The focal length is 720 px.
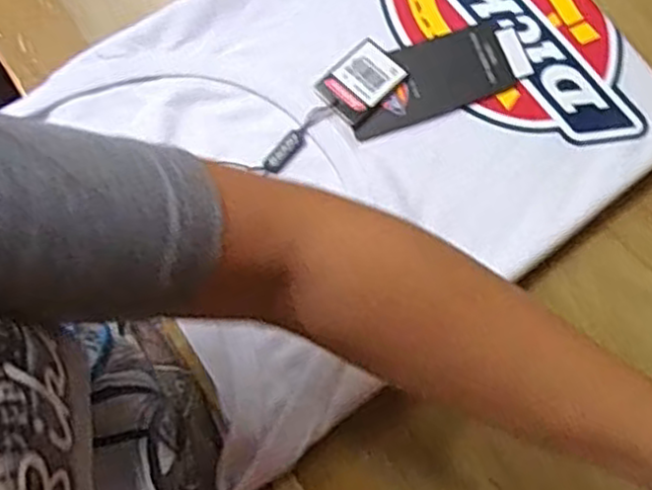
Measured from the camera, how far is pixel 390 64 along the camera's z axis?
1.455 ft

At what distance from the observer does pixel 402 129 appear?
441mm

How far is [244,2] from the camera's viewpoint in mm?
454

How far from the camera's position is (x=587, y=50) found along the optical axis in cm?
43.8

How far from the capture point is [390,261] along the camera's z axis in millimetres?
300

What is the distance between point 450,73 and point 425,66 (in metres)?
0.016

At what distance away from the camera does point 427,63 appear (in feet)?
1.458

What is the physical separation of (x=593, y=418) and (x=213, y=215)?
0.183 metres

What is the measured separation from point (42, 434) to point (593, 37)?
1.215 ft

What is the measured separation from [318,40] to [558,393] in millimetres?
258

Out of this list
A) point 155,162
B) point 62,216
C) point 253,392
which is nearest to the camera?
point 62,216

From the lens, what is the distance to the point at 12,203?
0.226 meters

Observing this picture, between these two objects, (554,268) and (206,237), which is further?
(554,268)

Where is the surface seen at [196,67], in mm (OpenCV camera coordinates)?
(-80, -112, 454)

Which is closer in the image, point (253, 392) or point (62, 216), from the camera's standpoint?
point (62, 216)

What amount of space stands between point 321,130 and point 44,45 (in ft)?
0.634

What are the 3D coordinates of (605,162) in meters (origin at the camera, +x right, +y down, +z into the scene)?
(0.172, -0.050, 0.426)

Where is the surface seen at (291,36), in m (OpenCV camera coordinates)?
(-0.022, -0.134, 0.455)

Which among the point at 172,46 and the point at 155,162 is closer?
the point at 155,162

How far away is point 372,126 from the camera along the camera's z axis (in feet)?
1.446

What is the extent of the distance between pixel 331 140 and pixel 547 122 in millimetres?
136

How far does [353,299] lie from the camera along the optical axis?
0.297m

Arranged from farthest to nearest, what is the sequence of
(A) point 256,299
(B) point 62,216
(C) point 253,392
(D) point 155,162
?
(C) point 253,392 > (A) point 256,299 > (D) point 155,162 > (B) point 62,216
